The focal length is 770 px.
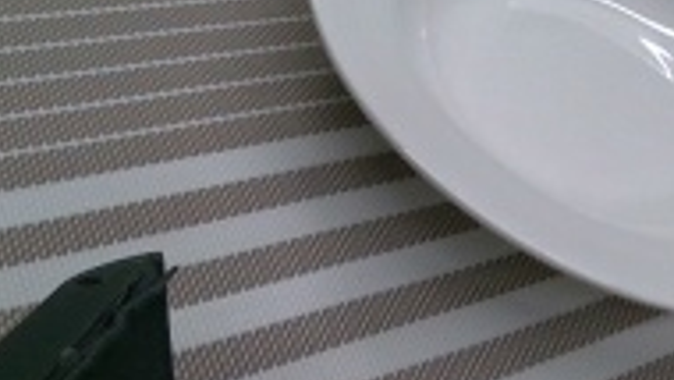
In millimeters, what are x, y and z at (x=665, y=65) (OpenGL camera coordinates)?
(127, 48, -294)

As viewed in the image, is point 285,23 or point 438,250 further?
point 285,23

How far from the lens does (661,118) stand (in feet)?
0.912

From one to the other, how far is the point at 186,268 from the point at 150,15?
0.096 meters

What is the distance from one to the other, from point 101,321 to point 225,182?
0.141 meters

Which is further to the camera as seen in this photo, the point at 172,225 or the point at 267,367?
the point at 172,225

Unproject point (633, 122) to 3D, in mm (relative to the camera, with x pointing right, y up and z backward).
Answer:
(107, 24, -273)

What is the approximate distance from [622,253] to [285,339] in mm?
89

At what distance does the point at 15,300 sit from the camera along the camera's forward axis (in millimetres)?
185

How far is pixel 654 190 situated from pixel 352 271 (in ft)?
0.369

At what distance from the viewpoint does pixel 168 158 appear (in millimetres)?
222

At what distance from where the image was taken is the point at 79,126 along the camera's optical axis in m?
0.222

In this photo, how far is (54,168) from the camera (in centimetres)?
21.1

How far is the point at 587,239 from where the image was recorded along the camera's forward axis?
0.194m

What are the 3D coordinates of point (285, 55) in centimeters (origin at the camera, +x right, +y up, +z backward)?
(-1.6, 4.4, -25.9)

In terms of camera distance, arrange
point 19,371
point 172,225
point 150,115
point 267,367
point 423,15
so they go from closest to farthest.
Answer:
point 19,371
point 267,367
point 172,225
point 150,115
point 423,15

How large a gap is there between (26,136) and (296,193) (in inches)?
2.91

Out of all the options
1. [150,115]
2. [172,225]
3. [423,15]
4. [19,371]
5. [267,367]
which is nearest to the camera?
[19,371]

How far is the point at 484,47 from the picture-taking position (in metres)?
0.273

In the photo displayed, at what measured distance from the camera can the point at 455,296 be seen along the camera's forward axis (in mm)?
214

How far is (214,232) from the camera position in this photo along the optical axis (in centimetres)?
20.9

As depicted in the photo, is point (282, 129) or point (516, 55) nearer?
point (282, 129)

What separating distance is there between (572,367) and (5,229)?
0.503 feet
